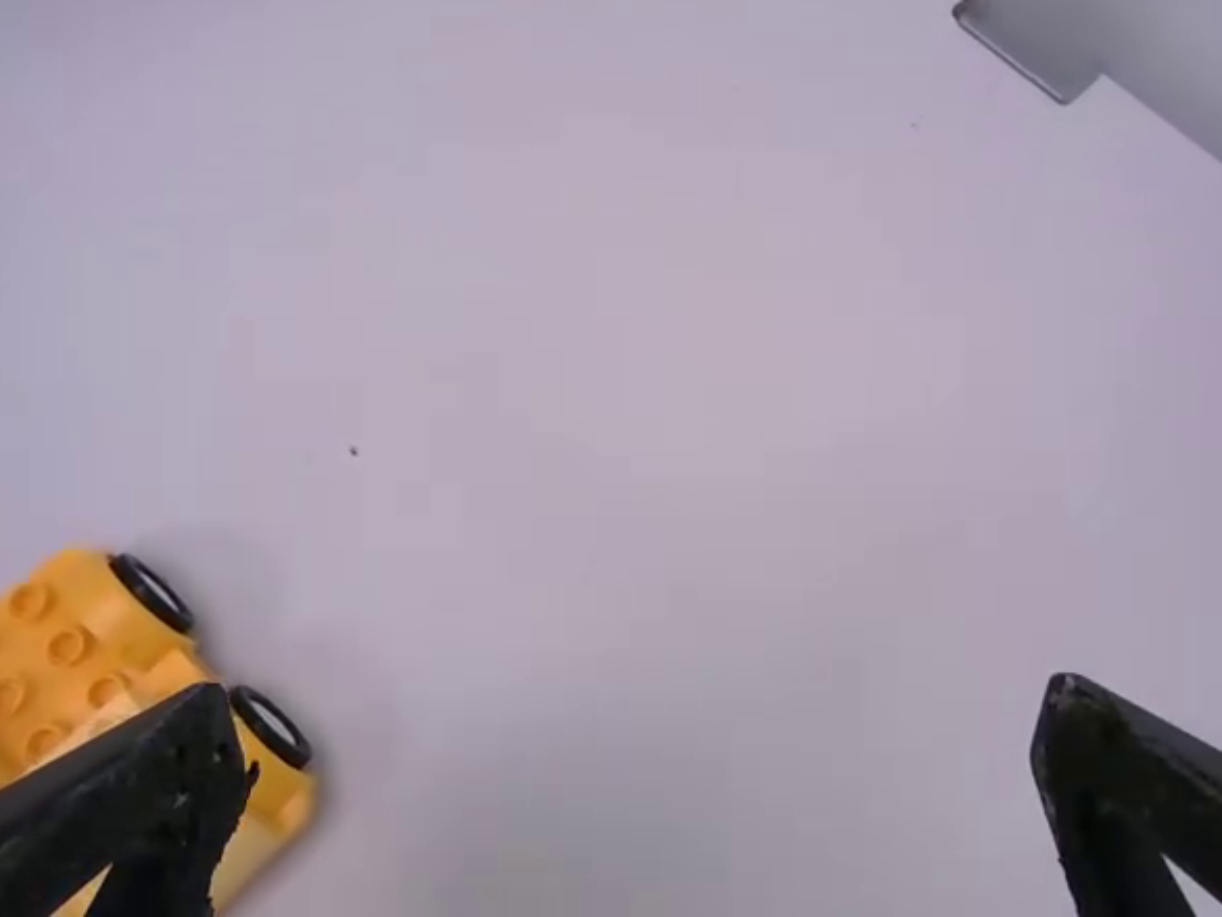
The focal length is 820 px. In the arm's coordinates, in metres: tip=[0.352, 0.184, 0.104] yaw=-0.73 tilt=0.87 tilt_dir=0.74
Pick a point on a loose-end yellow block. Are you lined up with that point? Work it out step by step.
Loose-end yellow block: at (84, 644)
Where the gripper would land if lowered vertically: (581, 759)
Offset right in the picture ≈ -0.122 m
Offset up in the picture ≈ 0.025 m
Picture right, in the arm's axes = (cos(yaw), sin(yaw)) = (cos(-0.73), sin(-0.73)) = (0.745, -0.667)
Picture up, in the arm's axes = (-sin(yaw), cos(yaw)) = (0.667, 0.745)
Move = offset right * picture right + offset up * picture up = -0.122 * (0.745, -0.667) + 0.025 * (0.667, 0.745) = (-0.074, 0.100) m
Target = tip + move = (0.352, 0.184) + (-0.074, 0.100) = (0.278, 0.284) m
Length of the move = sqrt((-0.074)^2 + 0.100^2) = 0.124 m
Lined up (within 0.02 m)? 0.124 >= 0.02, so no
